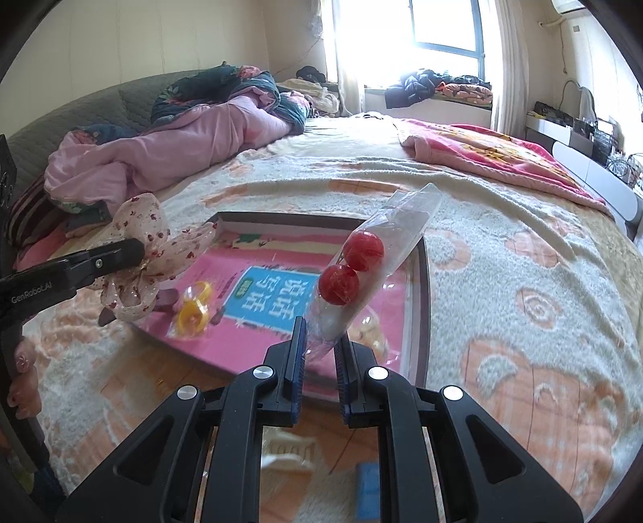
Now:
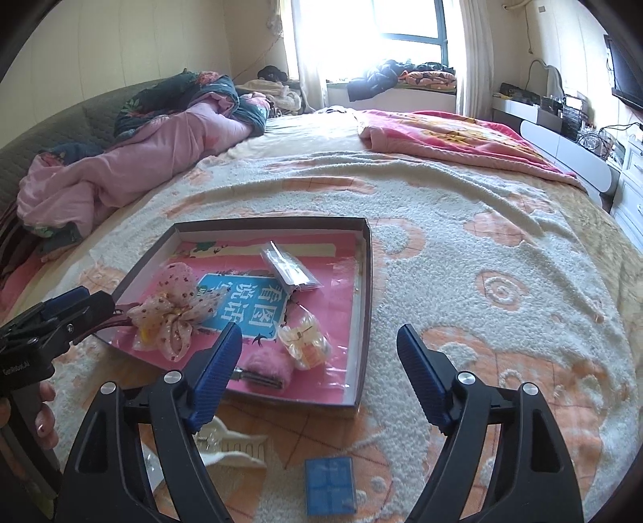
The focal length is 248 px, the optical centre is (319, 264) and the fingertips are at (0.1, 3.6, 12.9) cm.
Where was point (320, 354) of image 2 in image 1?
[378, 356]
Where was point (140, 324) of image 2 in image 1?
[177, 312]
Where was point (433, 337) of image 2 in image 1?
[479, 348]
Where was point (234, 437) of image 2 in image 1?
[282, 439]
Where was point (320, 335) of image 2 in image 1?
[382, 337]
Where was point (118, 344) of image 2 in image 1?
[149, 330]
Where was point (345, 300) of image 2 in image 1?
[397, 305]
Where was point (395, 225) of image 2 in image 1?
[442, 236]
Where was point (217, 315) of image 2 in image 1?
[265, 309]
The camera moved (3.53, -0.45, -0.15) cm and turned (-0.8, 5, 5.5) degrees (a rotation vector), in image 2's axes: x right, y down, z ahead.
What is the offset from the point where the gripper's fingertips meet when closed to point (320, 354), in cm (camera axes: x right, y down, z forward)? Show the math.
Match in image 1: (378, 356)
Lens distortion: too large to triangulate
Depth by eye ≈ 18.2 cm
Right of the camera ≈ 0.1 cm
Down from the camera ≈ 6.9 cm
Offset = (right, down, depth) − fingertips = (0.1, 6.9, 18.2) − (0.1, 3.6, 12.9) = (0.0, 3.3, 5.3) cm
Between the fingers? no
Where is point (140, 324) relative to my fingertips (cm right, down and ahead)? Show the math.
Match in image 1: (177, 312)
Lens distortion: too large to triangulate
Depth by eye ≈ 19.5 cm
Right of the camera ≈ -17.9 cm
Down from the camera ≈ 6.1 cm
Offset = (right, down, depth) − fingertips = (-17.9, 6.1, 19.5) − (0.1, 3.6, 12.9) = (-18.0, 2.5, 6.6) cm
Between the fingers? no
